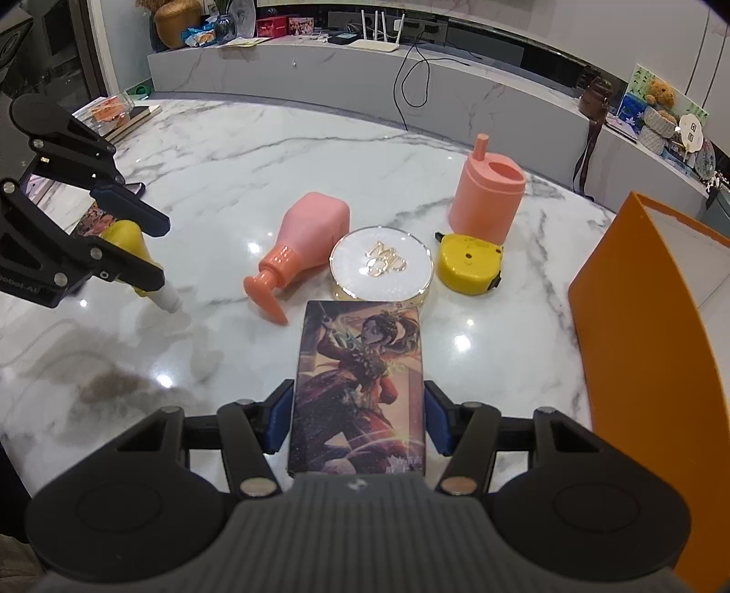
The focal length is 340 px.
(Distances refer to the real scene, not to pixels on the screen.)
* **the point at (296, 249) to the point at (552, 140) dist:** 121 cm
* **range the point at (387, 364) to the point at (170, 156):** 43 cm
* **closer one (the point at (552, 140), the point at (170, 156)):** the point at (170, 156)
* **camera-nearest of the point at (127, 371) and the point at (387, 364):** the point at (387, 364)
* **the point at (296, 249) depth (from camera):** 24 cm
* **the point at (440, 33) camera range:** 106 cm
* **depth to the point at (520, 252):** 29 cm
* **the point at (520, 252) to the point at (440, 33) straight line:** 135 cm
